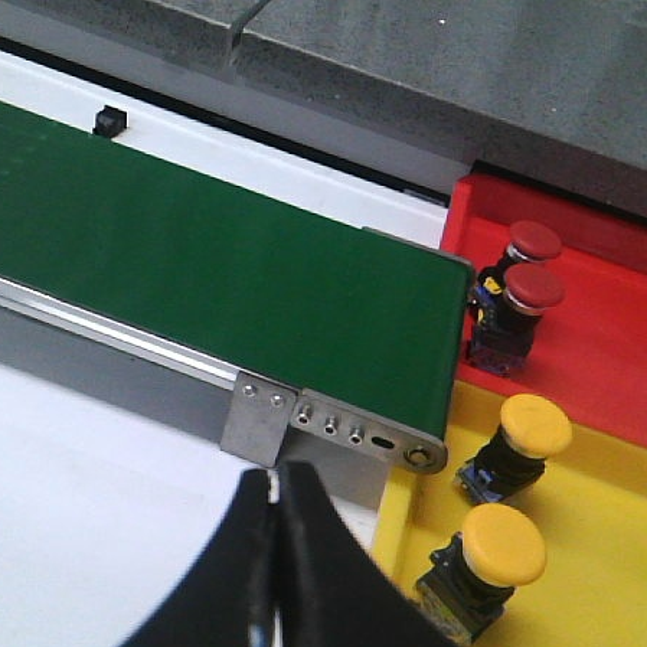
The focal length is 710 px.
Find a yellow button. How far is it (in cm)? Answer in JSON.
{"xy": [502, 542], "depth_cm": 31.0}
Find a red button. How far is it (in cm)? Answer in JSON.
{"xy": [533, 239], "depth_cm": 47.9}
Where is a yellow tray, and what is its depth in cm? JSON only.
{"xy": [633, 607], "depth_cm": 38.4}
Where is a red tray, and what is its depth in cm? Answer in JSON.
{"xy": [636, 355], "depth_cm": 53.3}
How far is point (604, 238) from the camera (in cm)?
60.3
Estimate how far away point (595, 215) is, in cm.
59.3
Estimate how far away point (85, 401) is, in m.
0.415
